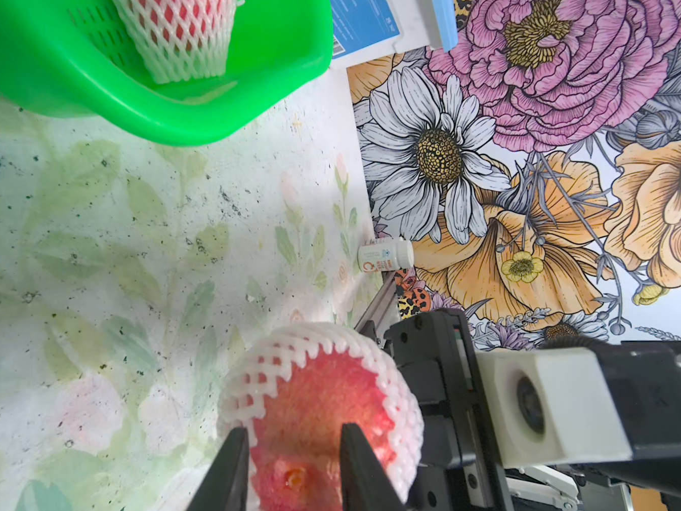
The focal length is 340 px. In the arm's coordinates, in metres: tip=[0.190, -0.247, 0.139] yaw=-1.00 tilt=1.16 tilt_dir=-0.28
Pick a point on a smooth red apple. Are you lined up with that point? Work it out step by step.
Smooth red apple: pixel (312, 406)
Going straight down, the gripper lands at: (273, 440)
Gap right in the picture: about 0.008 m
Gap up in the picture: about 0.008 m
Picture right, in the arm's axes = (cos(yaw), sin(yaw)) = (cos(-1.00), sin(-1.00)) = (0.540, -0.841)
Picture up, in the arm's axes = (-sin(yaw), cos(yaw)) = (0.841, 0.540)
Move = gap right * picture right + gap up * picture up = 0.008 * (0.540, -0.841) + 0.008 * (0.841, 0.540) = (0.011, -0.002) m
New position = tip + move = (0.190, -0.247) + (0.011, -0.002) = (0.201, -0.249) m
Length of the move = sqrt(0.011^2 + (-0.002)^2) = 0.011 m
Lined up (within 0.02 m)? 0.011 < 0.02, so yes
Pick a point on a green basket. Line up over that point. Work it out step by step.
Green basket: pixel (192, 123)
Going straight down, the gripper lands at: (273, 440)
Gap right in the picture: about -0.007 m
Gap up in the picture: about 0.101 m
Picture right, in the arm's axes = (cos(yaw), sin(yaw)) = (cos(-1.00), sin(-1.00)) = (0.540, -0.841)
Picture up, in the arm's axes = (-sin(yaw), cos(yaw)) = (0.841, 0.540)
Move = gap right * picture right + gap up * picture up = -0.007 * (0.540, -0.841) + 0.101 * (0.841, 0.540) = (0.081, 0.060) m
New position = tip + move = (0.190, -0.247) + (0.081, 0.060) = (0.271, -0.187) m
Length of the move = sqrt(0.081^2 + 0.060^2) = 0.101 m
Lined up before the move (within 0.02 m)? 0.101 >= 0.02, so no
